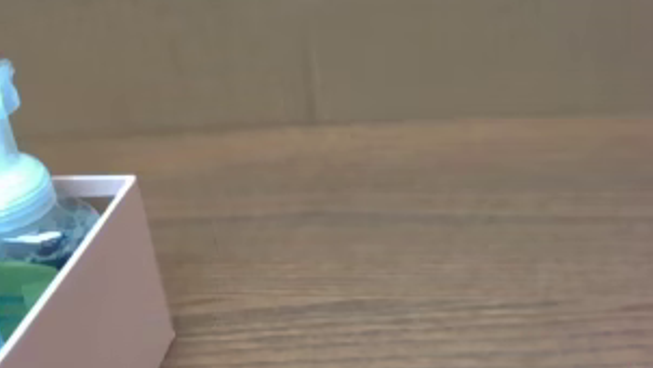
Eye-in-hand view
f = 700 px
[request] camera to the box @ <91, 338> distance pls
[reply] about 30.3 cm
[request] Of the two, point <511, 364> and point <571, 3>, which is closest to the camera?
[reply] point <511, 364>
[request] Tell me how far into the scene point <558, 57> sits, measured from the camera.
[reply] about 59.0 cm
[request] If you measured straight from point <558, 57> to the box @ <91, 338> with a ruler, what would you get?
[reply] about 44.6 cm
[request] What depth does the camera see point <563, 366> at?
[reply] about 35.8 cm
[request] Depth of point <615, 347> from the viewer?
[reply] about 36.7 cm
